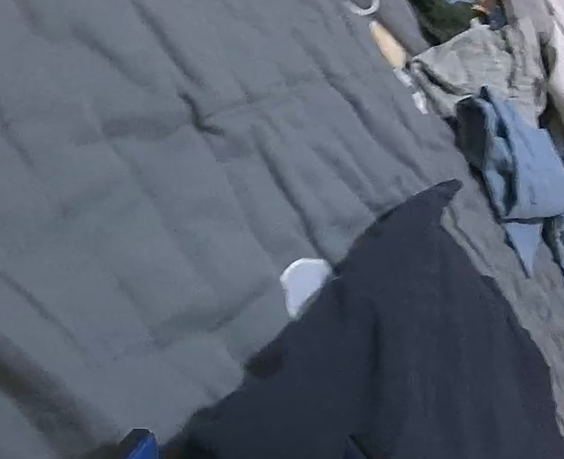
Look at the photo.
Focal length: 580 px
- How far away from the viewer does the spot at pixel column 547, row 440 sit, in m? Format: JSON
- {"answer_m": 0.406}
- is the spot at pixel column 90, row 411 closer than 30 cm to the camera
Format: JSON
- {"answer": true}
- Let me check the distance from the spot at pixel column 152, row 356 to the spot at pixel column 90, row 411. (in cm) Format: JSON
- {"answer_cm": 3.4}
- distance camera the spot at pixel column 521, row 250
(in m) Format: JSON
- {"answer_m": 0.608}
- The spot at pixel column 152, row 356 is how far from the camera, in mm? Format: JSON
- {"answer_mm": 190}
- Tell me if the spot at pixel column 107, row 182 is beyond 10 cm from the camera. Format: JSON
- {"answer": true}
